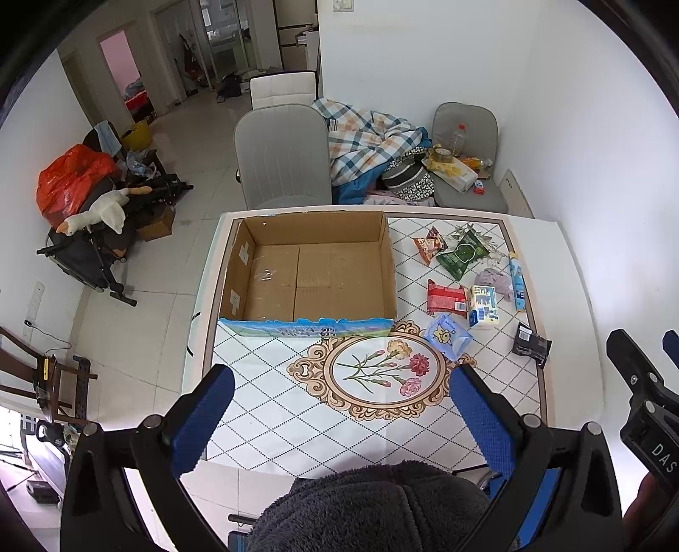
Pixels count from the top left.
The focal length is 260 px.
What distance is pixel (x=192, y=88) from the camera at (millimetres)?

Approximately 3063 millimetres.

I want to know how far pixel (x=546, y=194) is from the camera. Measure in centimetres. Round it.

I'd say 79 centimetres.

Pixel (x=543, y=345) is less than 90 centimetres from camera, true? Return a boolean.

True

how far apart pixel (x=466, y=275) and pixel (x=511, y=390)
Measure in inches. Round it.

Estimated: 12 inches.

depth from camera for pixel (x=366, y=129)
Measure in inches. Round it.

I'd say 44 inches.

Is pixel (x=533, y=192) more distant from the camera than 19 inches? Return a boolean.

True

